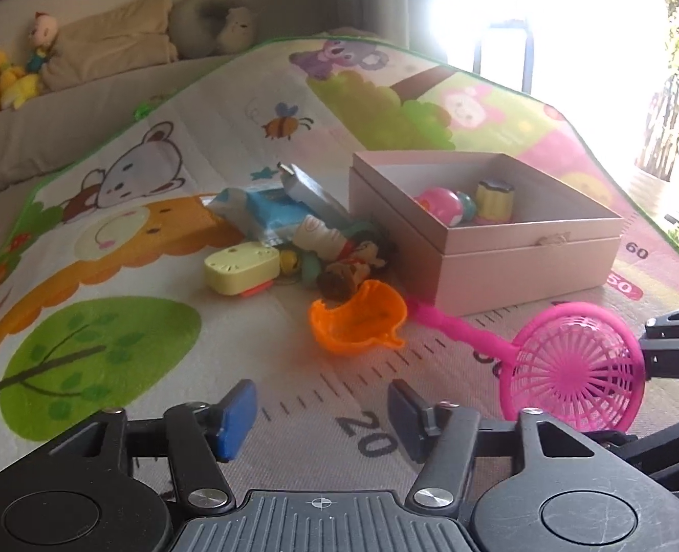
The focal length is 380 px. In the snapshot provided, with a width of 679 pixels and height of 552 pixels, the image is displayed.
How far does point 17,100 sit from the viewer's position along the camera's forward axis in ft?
2.73

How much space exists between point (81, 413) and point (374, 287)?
0.20 metres

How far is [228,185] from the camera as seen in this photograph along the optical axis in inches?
21.63

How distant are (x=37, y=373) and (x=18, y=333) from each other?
7.4 cm

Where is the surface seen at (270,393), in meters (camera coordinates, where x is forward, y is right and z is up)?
(0.201, -0.038, -0.064)

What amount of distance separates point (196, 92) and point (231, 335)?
1.982 ft

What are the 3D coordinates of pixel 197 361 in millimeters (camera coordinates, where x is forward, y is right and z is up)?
(220, -87, -52)

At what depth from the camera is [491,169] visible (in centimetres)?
42.5

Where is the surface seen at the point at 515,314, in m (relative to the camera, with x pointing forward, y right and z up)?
(0.267, 0.133, -0.027)

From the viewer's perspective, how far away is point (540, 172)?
0.37 m

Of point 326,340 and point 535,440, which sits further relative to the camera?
point 326,340

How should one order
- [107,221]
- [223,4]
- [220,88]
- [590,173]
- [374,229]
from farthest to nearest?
[223,4], [220,88], [590,173], [107,221], [374,229]

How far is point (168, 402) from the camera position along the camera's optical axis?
0.623 feet

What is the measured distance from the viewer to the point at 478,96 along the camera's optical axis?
58.2 cm

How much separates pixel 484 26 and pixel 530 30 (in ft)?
1.99

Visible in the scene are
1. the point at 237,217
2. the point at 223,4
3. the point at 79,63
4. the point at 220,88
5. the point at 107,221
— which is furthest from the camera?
the point at 223,4

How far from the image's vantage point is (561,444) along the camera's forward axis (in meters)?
0.07

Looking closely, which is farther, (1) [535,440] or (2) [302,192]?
(2) [302,192]

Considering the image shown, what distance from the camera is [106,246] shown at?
0.35 m

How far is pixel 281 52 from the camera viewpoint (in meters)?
0.64

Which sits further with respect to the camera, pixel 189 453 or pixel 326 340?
pixel 326 340

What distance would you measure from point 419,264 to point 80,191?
65.7 cm

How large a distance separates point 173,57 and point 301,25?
0.49 metres
